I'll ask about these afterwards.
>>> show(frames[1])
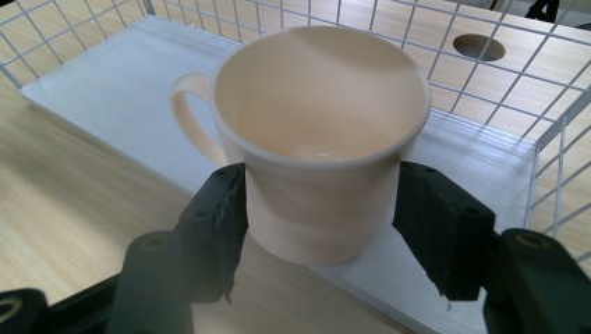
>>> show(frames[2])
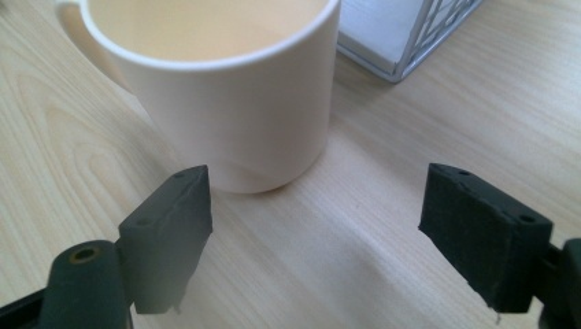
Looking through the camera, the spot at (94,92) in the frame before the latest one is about 25.9 cm away.
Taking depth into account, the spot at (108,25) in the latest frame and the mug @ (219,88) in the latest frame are 5.0 cm apart.
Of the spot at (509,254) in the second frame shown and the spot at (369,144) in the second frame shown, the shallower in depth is the spot at (509,254) in the second frame shown.
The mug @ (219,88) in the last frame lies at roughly 8.2 cm from the camera.
